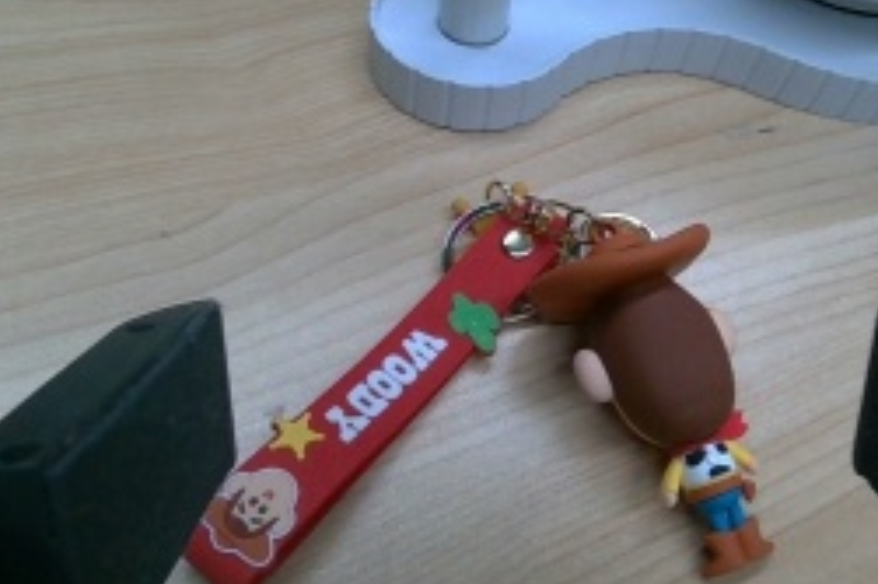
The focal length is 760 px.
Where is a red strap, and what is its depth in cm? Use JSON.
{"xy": [278, 494], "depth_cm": 13.9}
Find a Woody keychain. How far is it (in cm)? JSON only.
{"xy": [666, 365], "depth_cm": 15.0}
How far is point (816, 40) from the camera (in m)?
0.226
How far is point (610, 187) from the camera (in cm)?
20.5
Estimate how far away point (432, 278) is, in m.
0.183
